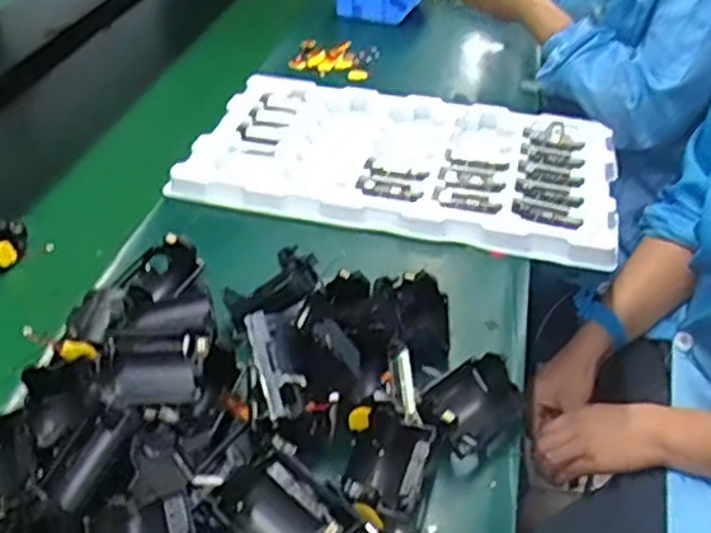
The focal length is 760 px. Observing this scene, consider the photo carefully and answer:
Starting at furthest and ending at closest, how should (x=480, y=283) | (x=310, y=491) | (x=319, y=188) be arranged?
(x=319, y=188) → (x=480, y=283) → (x=310, y=491)

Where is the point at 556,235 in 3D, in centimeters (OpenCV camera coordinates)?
(18.7, -2.9, 70.2)

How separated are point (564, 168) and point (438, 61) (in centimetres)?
54.6

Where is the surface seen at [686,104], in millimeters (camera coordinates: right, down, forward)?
(373, -182, 847)

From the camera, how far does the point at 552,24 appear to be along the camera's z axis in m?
0.939

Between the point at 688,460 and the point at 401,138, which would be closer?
the point at 688,460

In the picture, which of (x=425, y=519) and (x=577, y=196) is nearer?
(x=425, y=519)

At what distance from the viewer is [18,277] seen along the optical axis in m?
0.680

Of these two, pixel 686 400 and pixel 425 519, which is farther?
pixel 686 400

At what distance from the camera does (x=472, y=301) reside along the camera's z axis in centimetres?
64.7

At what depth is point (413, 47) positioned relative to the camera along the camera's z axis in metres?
1.201

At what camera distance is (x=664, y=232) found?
0.851m

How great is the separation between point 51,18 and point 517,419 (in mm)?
1535

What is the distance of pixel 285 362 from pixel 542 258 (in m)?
0.300

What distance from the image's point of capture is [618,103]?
34.78 inches

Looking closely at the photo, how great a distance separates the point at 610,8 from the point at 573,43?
9.3 cm

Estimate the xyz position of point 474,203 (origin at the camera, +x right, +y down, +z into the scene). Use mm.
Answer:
(116, -62, 738)

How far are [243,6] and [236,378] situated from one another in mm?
943

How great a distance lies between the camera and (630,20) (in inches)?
36.26

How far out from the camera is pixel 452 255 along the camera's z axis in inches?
26.99

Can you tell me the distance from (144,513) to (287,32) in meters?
0.951

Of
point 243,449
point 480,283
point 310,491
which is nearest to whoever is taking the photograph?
point 310,491

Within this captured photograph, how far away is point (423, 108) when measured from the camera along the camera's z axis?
2.928ft
